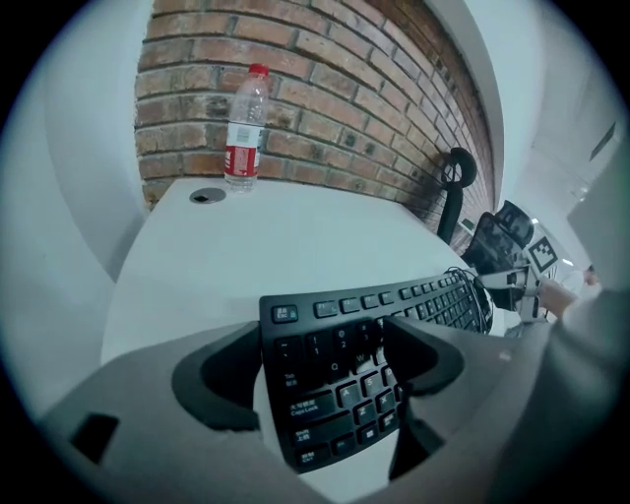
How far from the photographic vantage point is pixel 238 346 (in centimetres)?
6.9

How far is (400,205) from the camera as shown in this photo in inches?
23.59

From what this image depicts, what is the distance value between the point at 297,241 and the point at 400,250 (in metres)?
0.217

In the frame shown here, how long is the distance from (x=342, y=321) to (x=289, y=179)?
0.365 metres

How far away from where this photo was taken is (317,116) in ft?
0.900

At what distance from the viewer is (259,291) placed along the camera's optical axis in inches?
5.54

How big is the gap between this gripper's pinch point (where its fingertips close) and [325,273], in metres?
0.080

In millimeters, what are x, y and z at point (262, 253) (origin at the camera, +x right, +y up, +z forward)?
(-71, -5, 176)

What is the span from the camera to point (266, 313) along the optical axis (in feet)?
0.317

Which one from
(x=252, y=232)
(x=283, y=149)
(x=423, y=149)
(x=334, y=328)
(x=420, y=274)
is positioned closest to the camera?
(x=334, y=328)

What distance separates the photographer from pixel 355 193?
1.590 ft

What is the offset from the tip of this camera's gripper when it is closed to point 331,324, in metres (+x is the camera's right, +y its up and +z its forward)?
(0.000, -0.002, -0.007)

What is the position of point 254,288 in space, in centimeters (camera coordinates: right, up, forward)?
(-6.6, -4.0, 14.1)

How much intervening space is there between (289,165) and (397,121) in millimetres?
358

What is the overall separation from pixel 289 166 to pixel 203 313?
0.354 m

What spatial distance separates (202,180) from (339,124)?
345mm

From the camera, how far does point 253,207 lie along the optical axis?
241mm

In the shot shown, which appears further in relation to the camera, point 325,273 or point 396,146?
point 396,146

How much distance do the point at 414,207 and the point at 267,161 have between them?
2.434 feet

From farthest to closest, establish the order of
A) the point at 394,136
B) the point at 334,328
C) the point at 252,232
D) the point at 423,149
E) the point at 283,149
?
the point at 423,149 → the point at 394,136 → the point at 283,149 → the point at 252,232 → the point at 334,328

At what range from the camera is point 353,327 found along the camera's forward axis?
4.14 inches

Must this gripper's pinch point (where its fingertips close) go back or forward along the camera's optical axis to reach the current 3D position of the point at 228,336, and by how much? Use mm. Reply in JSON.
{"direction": "back", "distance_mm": 41}

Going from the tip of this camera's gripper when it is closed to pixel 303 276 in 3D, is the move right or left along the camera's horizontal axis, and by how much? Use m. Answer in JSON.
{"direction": "left", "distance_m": 0.027}

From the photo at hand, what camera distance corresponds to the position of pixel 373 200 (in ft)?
1.621

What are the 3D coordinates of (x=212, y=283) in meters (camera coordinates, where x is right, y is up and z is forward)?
(-0.107, -0.034, 0.128)

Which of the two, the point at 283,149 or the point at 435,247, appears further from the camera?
the point at 435,247

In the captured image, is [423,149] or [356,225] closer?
[356,225]
